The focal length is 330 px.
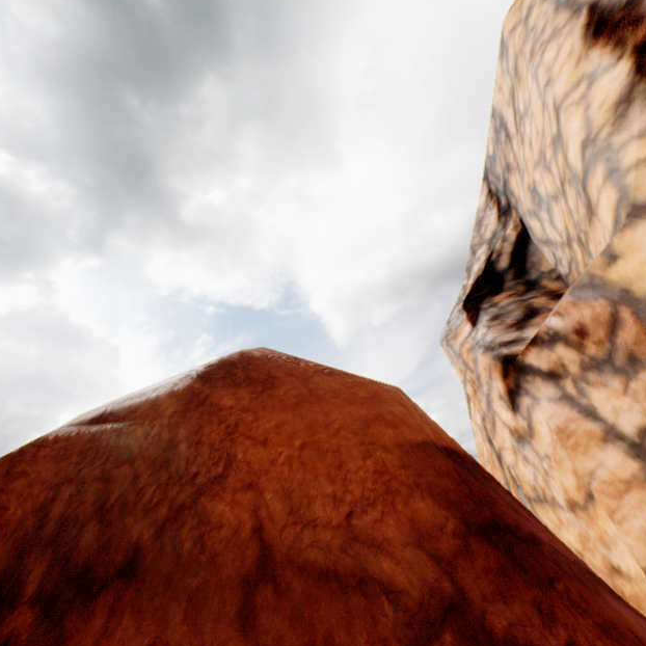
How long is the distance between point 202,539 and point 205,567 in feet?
0.41

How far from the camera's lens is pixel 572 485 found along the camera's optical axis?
624 cm

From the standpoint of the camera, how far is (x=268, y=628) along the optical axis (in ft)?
4.49

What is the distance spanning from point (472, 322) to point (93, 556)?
433 inches

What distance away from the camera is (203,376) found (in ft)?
8.02

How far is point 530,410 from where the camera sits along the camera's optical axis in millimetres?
7174

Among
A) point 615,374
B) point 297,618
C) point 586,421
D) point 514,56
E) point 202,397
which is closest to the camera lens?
point 297,618

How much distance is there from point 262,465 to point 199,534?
16.8 inches

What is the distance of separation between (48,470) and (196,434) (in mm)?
1162

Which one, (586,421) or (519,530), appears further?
(586,421)

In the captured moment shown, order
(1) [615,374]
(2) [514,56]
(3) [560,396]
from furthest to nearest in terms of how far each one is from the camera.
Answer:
(2) [514,56] → (3) [560,396] → (1) [615,374]

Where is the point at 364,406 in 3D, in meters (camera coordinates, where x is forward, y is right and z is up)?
(2.18, 0.27, -0.55)

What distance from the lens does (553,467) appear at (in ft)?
22.2

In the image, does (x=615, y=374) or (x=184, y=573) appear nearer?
(x=184, y=573)

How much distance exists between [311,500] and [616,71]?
7130 mm

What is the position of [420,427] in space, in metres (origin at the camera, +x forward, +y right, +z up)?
(2.11, 0.62, -0.66)

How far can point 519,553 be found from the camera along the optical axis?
141cm

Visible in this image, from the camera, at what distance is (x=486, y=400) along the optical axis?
9.48 m

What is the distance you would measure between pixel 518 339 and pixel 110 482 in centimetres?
880

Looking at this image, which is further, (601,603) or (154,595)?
(154,595)

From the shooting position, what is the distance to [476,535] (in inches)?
57.5

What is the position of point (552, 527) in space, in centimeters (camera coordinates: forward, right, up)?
(734, 507, -451)

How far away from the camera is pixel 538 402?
22.1 feet
